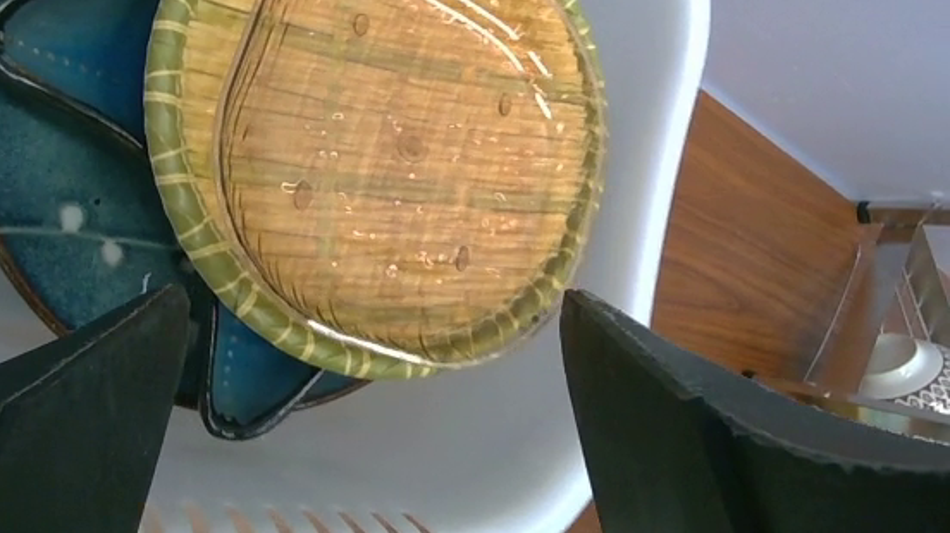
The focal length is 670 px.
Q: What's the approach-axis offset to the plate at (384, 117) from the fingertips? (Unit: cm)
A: approx. 9.7 cm
